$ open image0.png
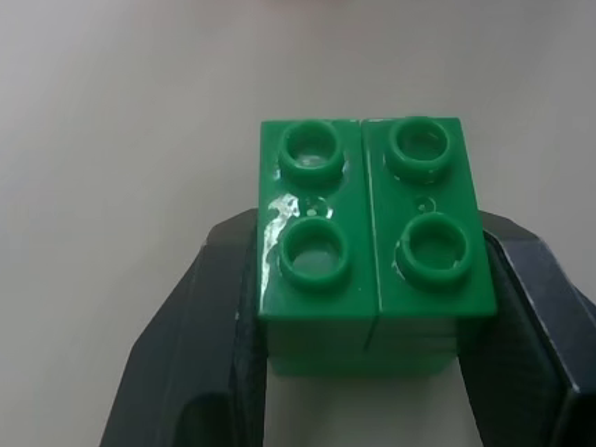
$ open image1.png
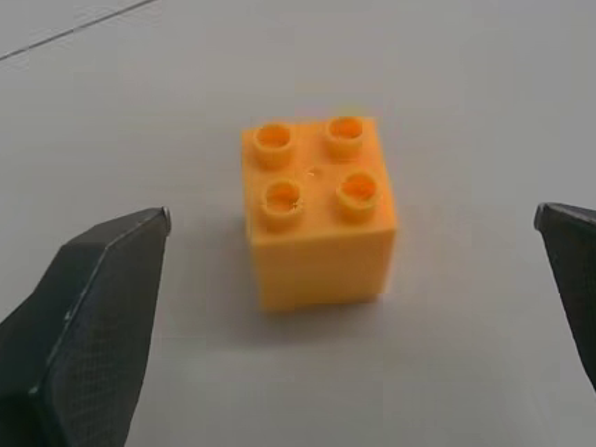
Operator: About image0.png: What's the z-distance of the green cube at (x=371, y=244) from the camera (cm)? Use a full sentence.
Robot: The estimated depth of the green cube at (x=371, y=244) from the camera is 7.7 centimeters.
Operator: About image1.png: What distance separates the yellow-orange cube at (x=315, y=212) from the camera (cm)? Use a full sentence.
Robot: The yellow-orange cube at (x=315, y=212) lies at roughly 10.5 centimeters from the camera.
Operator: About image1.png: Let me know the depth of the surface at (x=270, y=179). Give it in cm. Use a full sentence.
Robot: The depth at the surface at (x=270, y=179) is 10.8 centimeters.
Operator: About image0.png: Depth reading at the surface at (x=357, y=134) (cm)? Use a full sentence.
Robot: The range from the camera to the surface at (x=357, y=134) is 8.5 centimeters.
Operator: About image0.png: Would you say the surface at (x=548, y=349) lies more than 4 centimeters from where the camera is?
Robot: Yes.
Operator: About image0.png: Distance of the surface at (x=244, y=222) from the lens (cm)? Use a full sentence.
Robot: The camera sees the surface at (x=244, y=222) at a depth of 8.8 centimeters.
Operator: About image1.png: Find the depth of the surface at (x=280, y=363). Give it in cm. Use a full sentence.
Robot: The camera sees the surface at (x=280, y=363) at a depth of 11.8 centimeters.
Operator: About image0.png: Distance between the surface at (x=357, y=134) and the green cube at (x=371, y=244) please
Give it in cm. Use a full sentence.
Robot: Measured point to point, the surface at (x=357, y=134) and the green cube at (x=371, y=244) are 1.9 centimeters apart.
